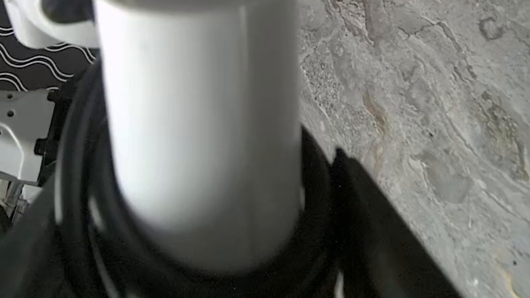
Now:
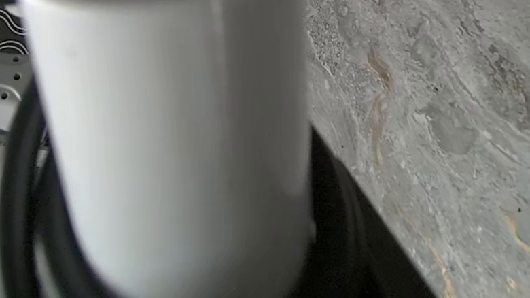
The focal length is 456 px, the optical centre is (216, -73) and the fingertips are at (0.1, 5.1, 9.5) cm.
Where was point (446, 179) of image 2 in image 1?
[442, 229]
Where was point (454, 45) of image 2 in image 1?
[448, 90]
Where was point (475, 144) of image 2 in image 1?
[470, 193]
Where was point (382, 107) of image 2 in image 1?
[378, 151]
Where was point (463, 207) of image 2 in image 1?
[459, 259]
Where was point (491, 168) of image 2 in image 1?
[486, 218]
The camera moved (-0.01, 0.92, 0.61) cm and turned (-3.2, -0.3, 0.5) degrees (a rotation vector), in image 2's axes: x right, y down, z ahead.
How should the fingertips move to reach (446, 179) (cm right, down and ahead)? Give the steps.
In image 1: (442, 229)
Lens distortion: small, but non-square pixels can throw off triangulation
Depth by eye ≈ 23.6 cm
Right of the camera ≈ 12.0 cm
Down from the camera ≈ 12.2 cm
From the fingertips = (right, down, depth) - fingertips = (12.0, 12.2, 23.6) - (0.1, 5.1, 9.5) = (11.9, 7.1, 14.1) cm
If I closed now, would that point be between the fingertips? no
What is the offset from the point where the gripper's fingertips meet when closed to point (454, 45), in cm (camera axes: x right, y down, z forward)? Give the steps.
In image 1: (448, 90)
Lens distortion: small, but non-square pixels can throw off triangulation
Depth by eye ≈ 25.8 cm
Right of the camera ≈ 13.5 cm
Down from the camera ≈ 6.2 cm
From the fingertips = (right, down, depth) - fingertips = (13.5, 6.2, 25.8) - (0.1, 5.1, 9.5) = (13.4, 1.1, 16.3) cm
If I closed now, would that point be between the fingertips? no
